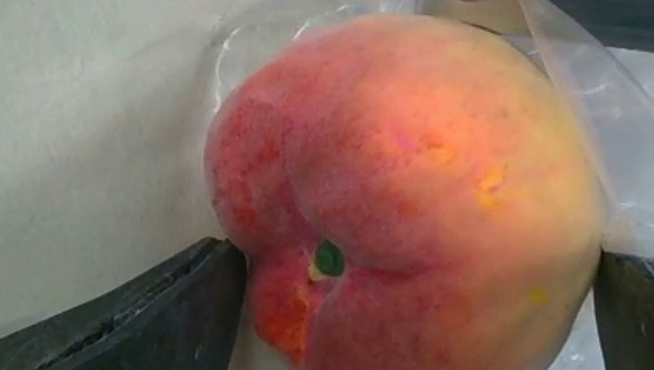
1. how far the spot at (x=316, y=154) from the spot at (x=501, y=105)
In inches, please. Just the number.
1.3
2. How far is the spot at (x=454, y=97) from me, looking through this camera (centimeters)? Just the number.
11.7
